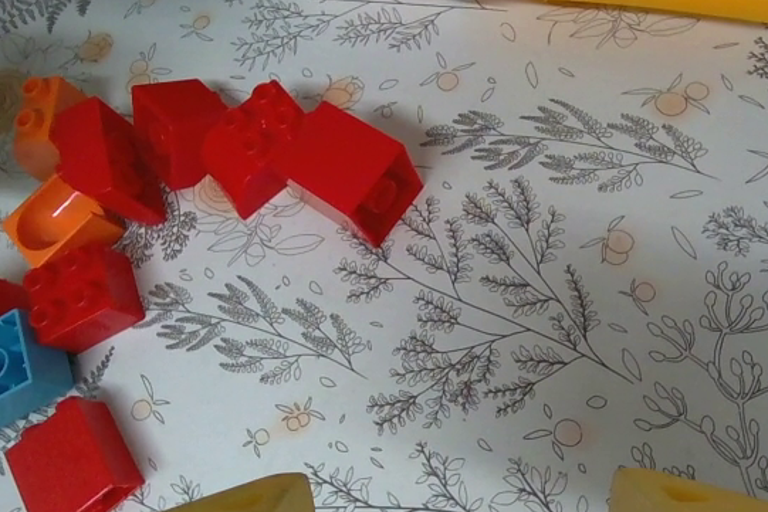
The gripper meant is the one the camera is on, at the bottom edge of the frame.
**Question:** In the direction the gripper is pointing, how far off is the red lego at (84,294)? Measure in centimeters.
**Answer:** 12 cm

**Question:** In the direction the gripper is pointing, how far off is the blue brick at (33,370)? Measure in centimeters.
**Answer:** 10 cm

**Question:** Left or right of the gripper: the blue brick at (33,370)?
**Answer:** Left

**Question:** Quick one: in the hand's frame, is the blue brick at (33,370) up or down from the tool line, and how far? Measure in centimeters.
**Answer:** Down 4 cm

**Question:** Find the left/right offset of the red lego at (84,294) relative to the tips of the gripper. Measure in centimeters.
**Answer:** Left 14 cm

